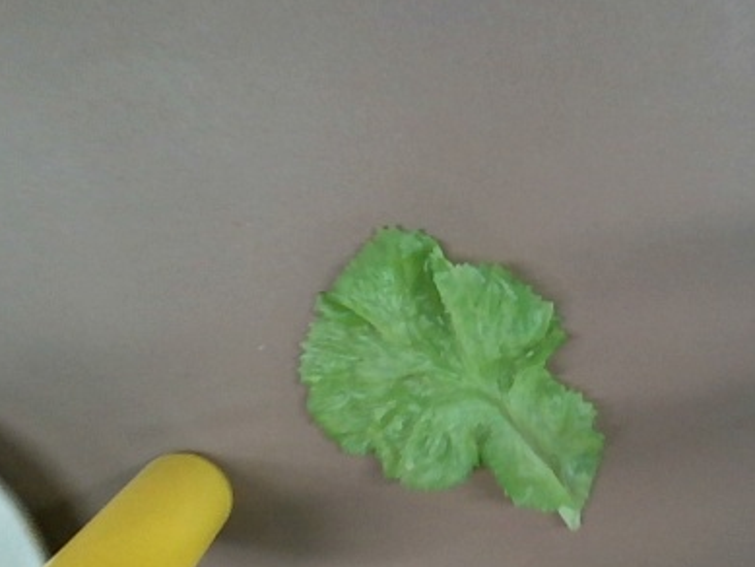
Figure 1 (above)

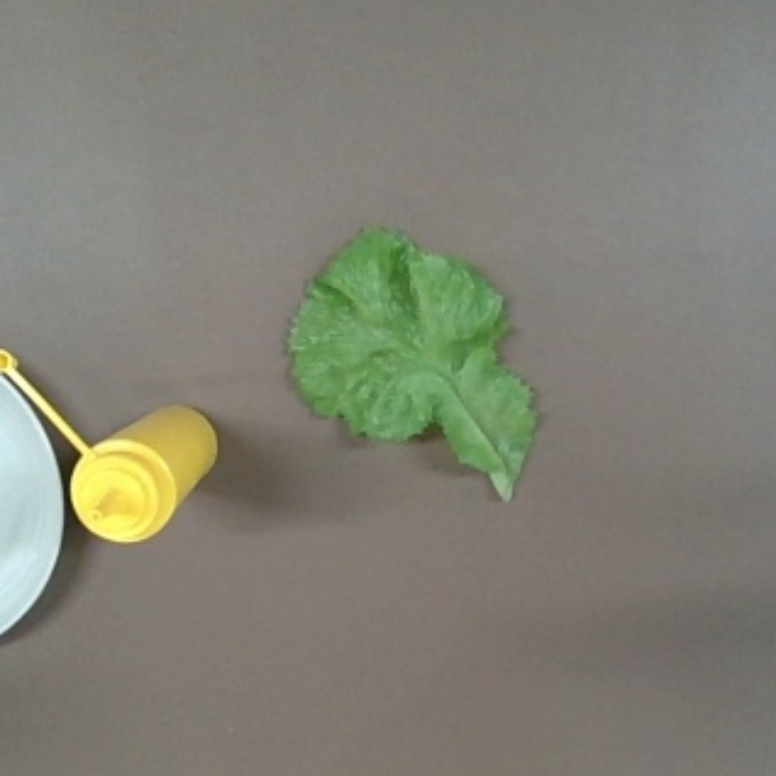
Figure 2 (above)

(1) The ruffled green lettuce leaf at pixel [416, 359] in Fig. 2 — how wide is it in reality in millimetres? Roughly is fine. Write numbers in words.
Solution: One hundred forty-five millimetres.
